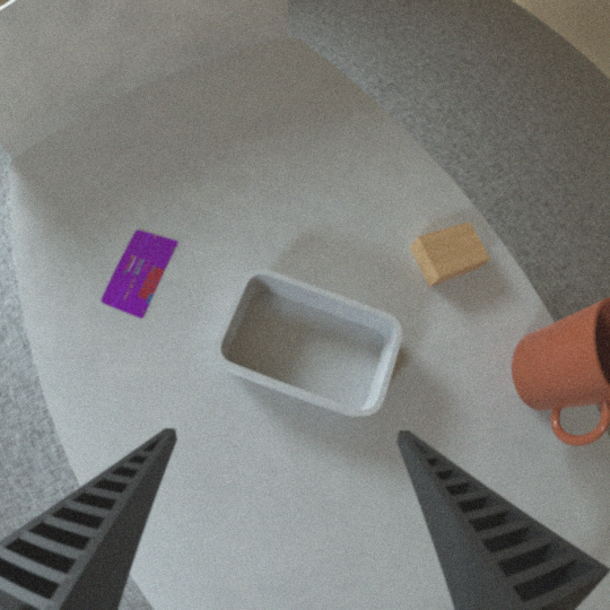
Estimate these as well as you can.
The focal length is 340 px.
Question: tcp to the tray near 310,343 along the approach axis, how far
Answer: To be level with the tray near 310,343, the gripper must still advance 17.3 cm.

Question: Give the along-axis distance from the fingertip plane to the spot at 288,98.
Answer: The forward offset of the spot at 288,98 from the gripper's fingertips along the approach axis is 34.7 cm.

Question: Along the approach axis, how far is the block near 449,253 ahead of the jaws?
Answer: The gripper's remaining advance to be level with the block near 449,253 is 20.1 cm.

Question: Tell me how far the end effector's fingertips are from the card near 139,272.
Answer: From the end effector fingertips to the card near 139,272 it is 25.8 cm.

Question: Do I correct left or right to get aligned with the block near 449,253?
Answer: Relative to the gripper, the block near 449,253 is on the right.

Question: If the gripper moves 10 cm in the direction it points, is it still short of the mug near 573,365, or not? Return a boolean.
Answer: False

